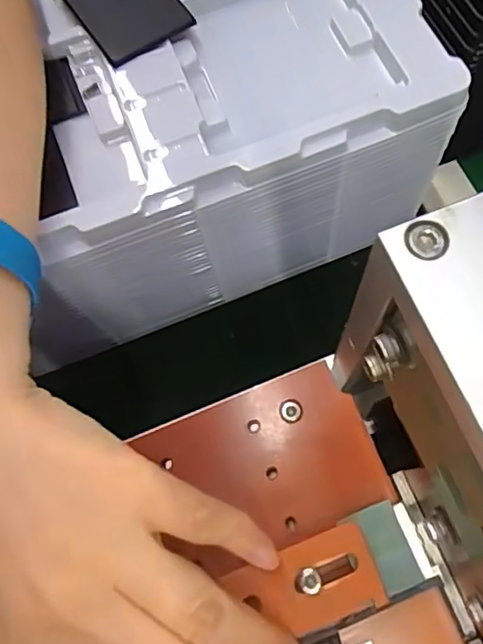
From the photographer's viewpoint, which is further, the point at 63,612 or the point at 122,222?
the point at 122,222

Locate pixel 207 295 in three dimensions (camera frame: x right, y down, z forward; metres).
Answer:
(-0.021, -0.018, 0.360)

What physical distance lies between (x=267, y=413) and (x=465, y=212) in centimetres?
14.6

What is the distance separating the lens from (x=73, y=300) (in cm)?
29.5

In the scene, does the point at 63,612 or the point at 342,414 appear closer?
the point at 63,612

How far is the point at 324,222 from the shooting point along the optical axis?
32.1cm

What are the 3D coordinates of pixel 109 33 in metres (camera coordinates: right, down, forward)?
(-0.066, -0.144, 0.273)

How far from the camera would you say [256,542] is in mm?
208

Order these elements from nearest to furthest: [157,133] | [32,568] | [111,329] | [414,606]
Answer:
[32,568] → [414,606] → [157,133] → [111,329]

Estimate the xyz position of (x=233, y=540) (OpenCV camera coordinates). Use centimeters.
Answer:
(-0.2, 7.3, 20.6)

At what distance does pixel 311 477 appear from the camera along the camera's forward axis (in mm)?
244

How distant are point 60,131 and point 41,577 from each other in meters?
0.190

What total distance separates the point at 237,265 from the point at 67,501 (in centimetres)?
17.7

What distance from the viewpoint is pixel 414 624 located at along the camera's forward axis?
22.6cm

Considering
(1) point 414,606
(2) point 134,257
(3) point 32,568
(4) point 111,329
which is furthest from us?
(4) point 111,329

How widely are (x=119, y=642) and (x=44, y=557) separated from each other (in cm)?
3.5

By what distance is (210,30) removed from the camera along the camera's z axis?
0.286 metres

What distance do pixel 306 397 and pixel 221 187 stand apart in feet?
0.326

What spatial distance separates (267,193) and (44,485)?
0.153 meters

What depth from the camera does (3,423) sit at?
0.619 ft

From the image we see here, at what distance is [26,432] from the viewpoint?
189mm

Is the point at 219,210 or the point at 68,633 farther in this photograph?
the point at 219,210

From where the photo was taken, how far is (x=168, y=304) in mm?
348
